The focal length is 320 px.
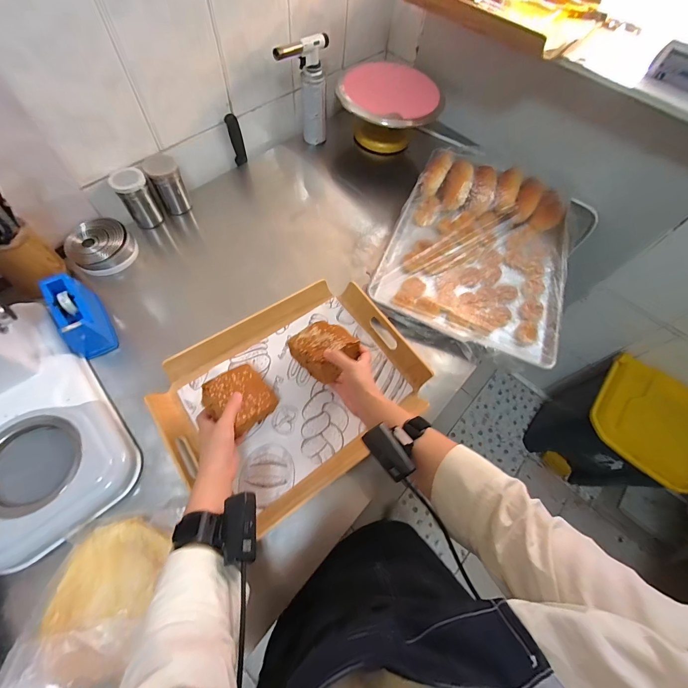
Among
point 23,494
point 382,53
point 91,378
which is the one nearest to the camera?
point 23,494

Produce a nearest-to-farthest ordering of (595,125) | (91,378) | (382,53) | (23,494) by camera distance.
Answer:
(23,494), (91,378), (595,125), (382,53)

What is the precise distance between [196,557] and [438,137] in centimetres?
110.0

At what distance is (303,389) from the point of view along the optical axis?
23.49 inches

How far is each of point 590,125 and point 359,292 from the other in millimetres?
695

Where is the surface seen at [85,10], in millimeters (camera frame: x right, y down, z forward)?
(-398, -513, 498)

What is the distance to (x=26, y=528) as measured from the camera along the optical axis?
44.6cm

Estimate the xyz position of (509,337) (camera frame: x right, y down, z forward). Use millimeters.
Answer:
(341, -13, 666)

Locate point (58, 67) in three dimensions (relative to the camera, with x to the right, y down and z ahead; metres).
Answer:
(-0.460, -0.447, 0.523)

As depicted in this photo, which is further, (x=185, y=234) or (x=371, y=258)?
(x=185, y=234)

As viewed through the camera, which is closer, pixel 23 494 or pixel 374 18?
pixel 23 494

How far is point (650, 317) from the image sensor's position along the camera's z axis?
0.987 m

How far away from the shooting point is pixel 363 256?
30.44 inches

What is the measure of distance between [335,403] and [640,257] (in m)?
0.986

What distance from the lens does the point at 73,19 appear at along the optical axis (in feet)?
1.632

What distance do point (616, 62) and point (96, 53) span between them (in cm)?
109.8

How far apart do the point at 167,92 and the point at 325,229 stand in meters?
0.427

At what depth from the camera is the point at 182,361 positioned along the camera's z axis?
569 mm

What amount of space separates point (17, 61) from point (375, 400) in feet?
2.422

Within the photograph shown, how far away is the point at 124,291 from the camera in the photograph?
2.535 ft

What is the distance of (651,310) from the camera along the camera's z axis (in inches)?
38.22

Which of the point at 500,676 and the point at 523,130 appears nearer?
the point at 500,676

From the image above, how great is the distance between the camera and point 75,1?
1.595 ft
